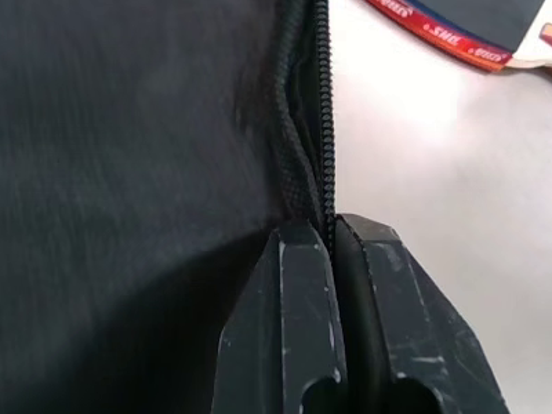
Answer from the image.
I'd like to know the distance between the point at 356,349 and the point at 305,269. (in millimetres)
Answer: 13mm
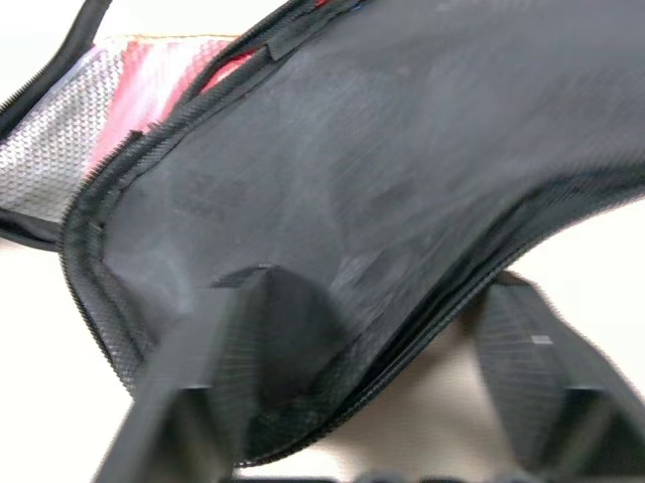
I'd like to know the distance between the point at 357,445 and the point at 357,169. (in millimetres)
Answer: 69mm
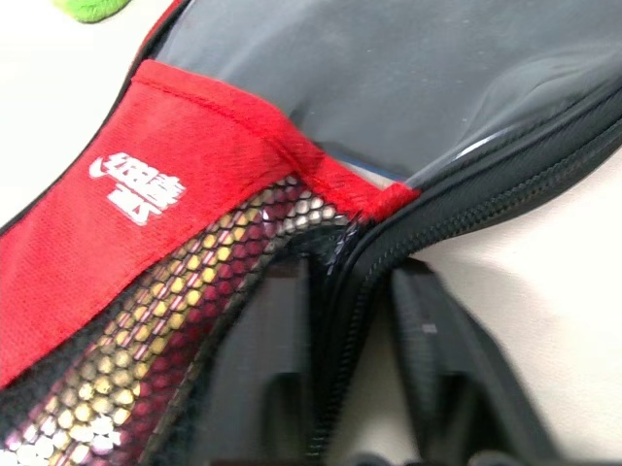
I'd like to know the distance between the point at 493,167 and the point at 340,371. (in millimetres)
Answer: 54mm
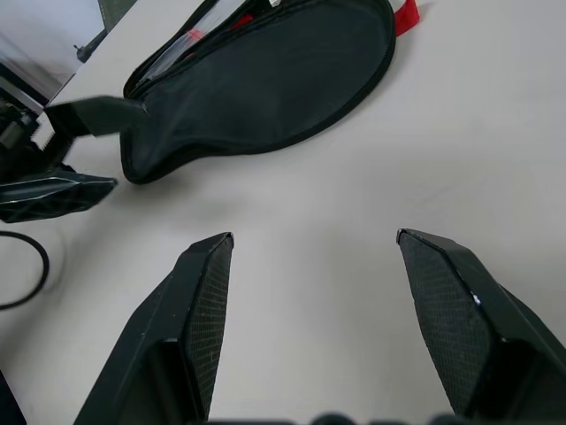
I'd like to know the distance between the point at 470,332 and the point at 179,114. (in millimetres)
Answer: 306mm
